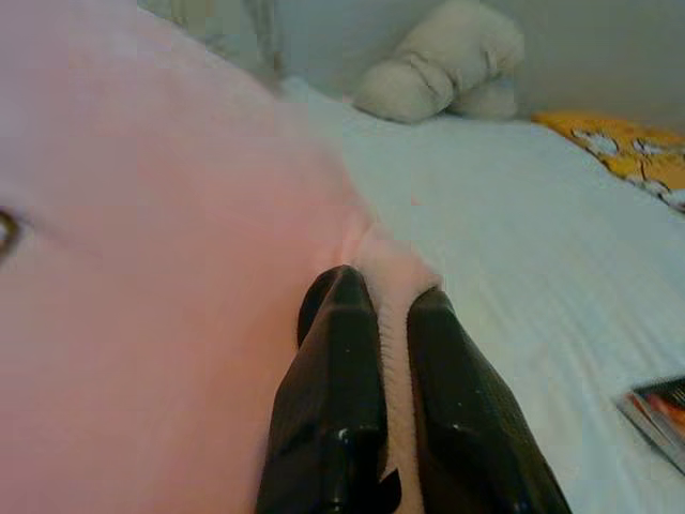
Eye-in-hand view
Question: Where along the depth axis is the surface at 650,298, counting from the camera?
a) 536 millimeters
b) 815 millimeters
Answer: a)

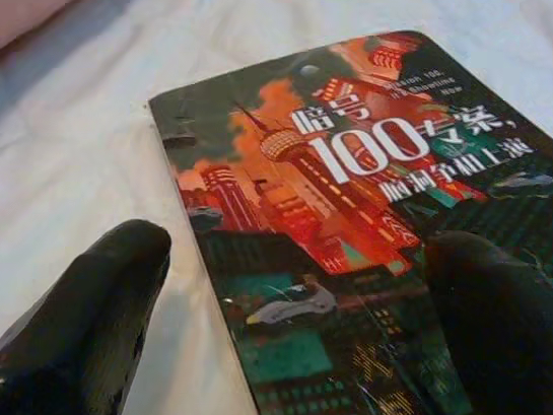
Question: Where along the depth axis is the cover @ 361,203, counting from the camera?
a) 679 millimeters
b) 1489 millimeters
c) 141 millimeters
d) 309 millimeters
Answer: c)

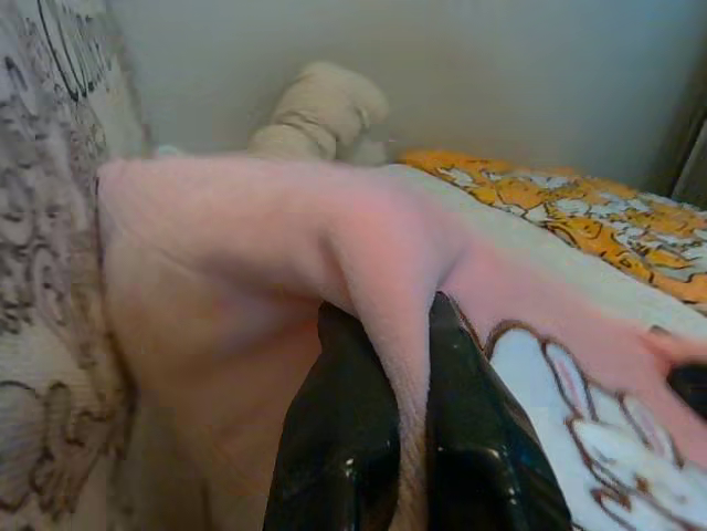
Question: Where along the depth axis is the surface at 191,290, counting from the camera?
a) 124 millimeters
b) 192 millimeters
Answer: a)

